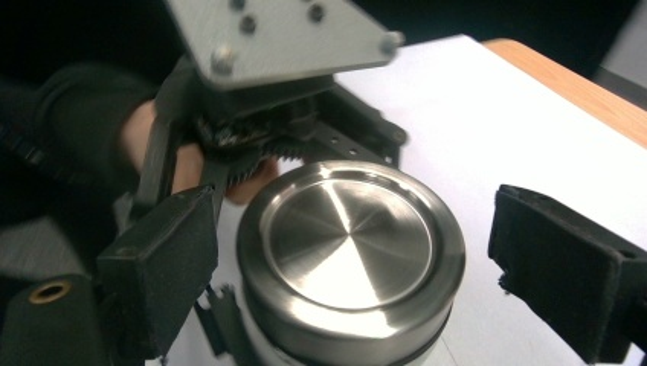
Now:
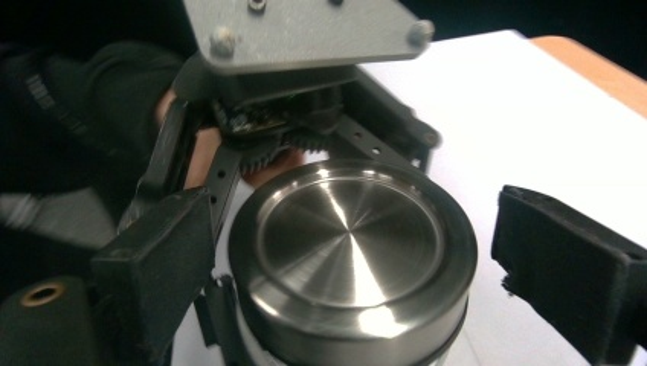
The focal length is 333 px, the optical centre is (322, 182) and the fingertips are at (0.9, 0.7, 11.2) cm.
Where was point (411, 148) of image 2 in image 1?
[382, 147]
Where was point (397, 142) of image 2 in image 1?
[369, 142]
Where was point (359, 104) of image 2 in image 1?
[332, 110]
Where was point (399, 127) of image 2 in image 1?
[370, 128]
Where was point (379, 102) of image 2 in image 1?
[351, 107]
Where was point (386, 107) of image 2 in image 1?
[358, 111]
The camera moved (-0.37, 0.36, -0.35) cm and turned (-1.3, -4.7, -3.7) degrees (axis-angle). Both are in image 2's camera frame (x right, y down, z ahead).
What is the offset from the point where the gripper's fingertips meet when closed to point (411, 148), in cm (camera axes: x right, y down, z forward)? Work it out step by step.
Same point in image 1: (382, 147)
Lens distortion: small
Without the rotation = (382, 147) rotated by (1.3, 4.7, 3.7) degrees = (413, 144)
Shift in y = 144 − 148 = -4 px, too small to triangulate
Depth ≈ 16.4 cm
Right of the camera = (x − centre x) × depth / focal length = (411 − 322) × 16.4 / 333 = 4.4 cm
Down from the camera = (y − centre y) × depth / focal length = (148 − 182) × 16.4 / 333 = -1.7 cm
From the fingertips = (right, down, depth) − fingertips = (4.4, -1.7, 16.4) − (0.9, 0.7, 11.2) = (3.5, -2.4, 5.2) cm
Would closing now pinch that exact spot? no
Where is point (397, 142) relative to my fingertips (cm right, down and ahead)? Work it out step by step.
Same point in image 1: (369, 142)
Lens distortion: small
Without the rotation = (369, 142) rotated by (1.3, 4.7, 3.7) degrees = (400, 138)
Shift in y = 138 − 142 = -4 px, too small to triangulate
Depth ≈ 16.5 cm
Right of the camera = (x − centre x) × depth / focal length = (397 − 322) × 16.5 / 333 = 3.7 cm
Down from the camera = (y − centre y) × depth / focal length = (142 − 182) × 16.5 / 333 = -2.0 cm
From the fingertips = (right, down, depth) − fingertips = (3.7, -2.0, 16.5) − (0.9, 0.7, 11.2) = (2.8, -2.7, 5.3) cm
Would closing now pinch that exact spot? no
